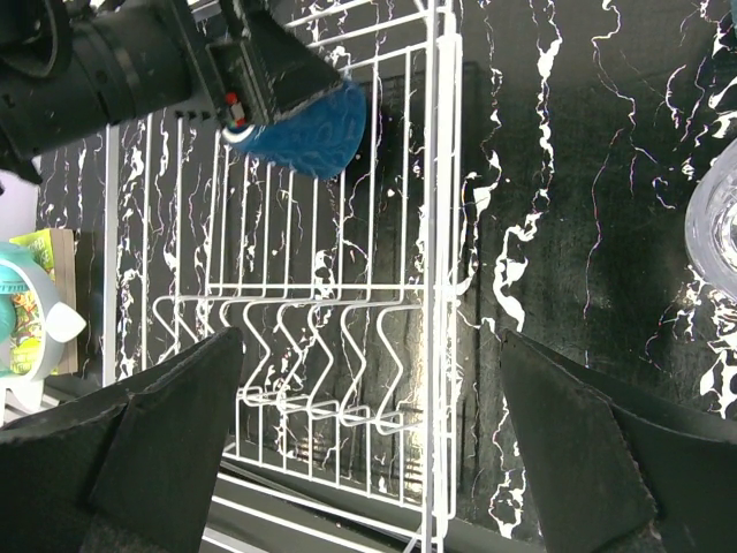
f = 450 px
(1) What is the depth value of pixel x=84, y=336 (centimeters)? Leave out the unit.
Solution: 60.7
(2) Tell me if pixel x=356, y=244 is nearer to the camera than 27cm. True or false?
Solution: False.
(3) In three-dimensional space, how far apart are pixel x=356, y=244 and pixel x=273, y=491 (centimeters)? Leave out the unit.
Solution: 25.0
